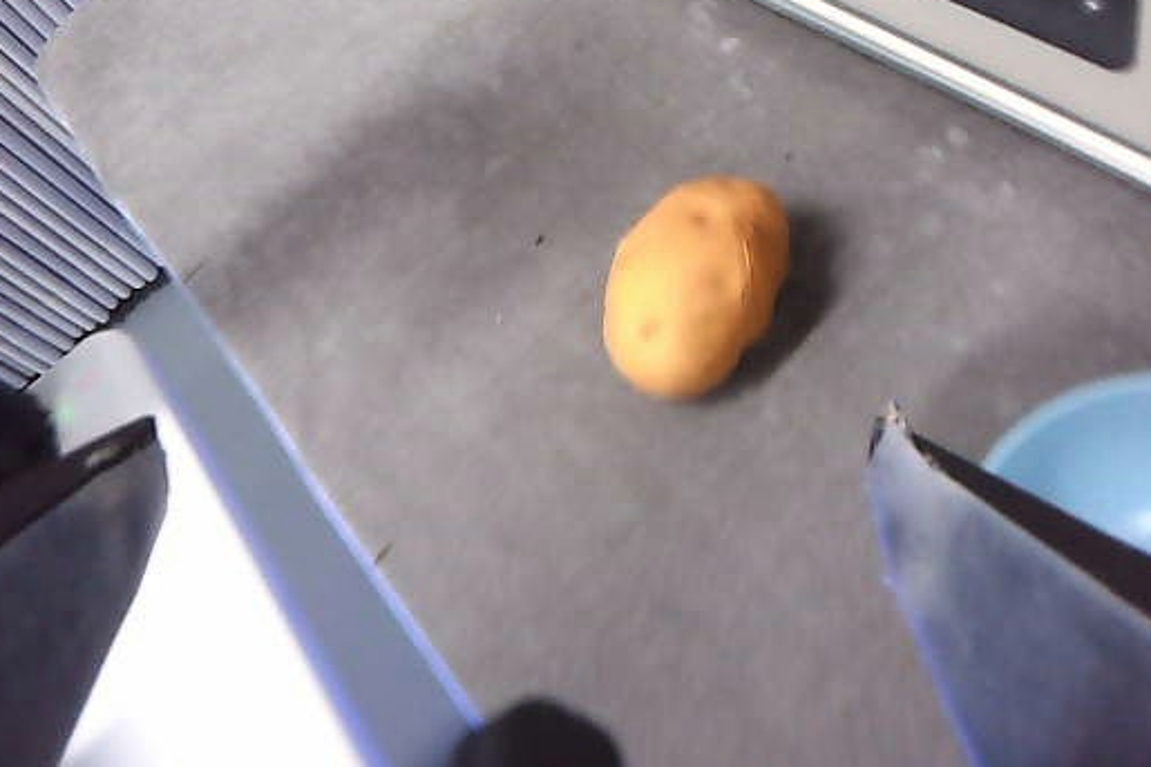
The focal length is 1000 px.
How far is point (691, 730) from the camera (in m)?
0.347
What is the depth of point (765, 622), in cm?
35.6
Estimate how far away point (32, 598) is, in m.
0.099
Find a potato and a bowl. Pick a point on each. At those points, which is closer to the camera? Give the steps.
Potato: at (696, 285), depth ≈ 37.9 cm
Bowl: at (1129, 466), depth ≈ 31.7 cm
Comparison: 31.7 < 37.9
Closer to the camera: bowl
